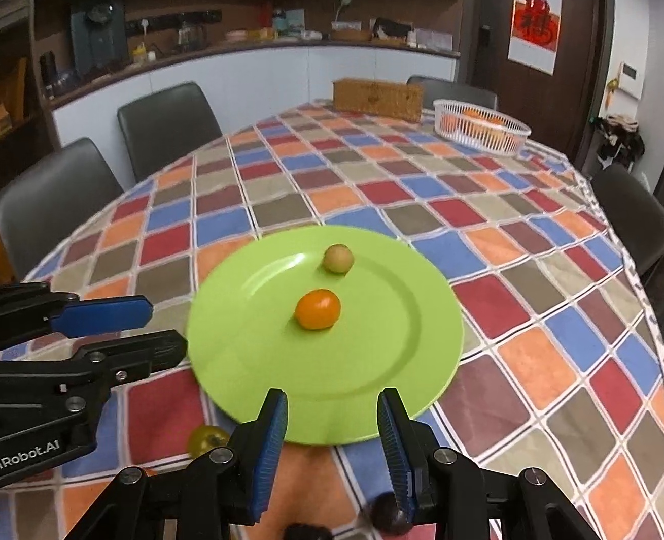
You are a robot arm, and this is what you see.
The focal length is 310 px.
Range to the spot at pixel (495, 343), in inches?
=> 9.3 inches.
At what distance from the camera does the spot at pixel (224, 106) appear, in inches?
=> 47.6 inches.
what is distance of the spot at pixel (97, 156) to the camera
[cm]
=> 65.4 centimeters.
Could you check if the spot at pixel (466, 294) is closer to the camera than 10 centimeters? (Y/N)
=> N.
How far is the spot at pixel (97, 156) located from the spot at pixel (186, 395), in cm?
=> 82.9 centimeters.
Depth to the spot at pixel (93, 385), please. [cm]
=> 8.2 centimeters.
